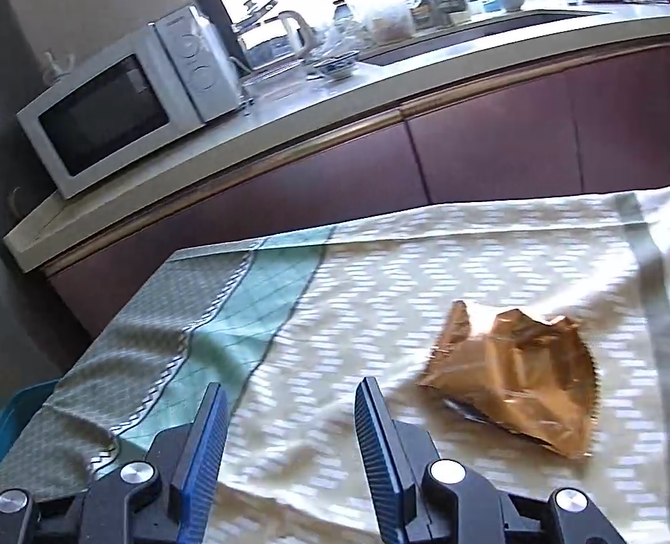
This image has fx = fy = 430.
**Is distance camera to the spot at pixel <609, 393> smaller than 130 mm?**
Nope

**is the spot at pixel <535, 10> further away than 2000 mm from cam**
Nope

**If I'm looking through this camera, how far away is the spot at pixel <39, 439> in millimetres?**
311 mm

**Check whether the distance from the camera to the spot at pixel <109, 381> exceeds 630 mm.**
Nope

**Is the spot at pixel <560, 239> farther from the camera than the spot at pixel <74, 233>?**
Nope

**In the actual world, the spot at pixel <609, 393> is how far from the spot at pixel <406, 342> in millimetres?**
139 mm

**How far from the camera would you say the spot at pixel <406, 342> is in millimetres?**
282 mm

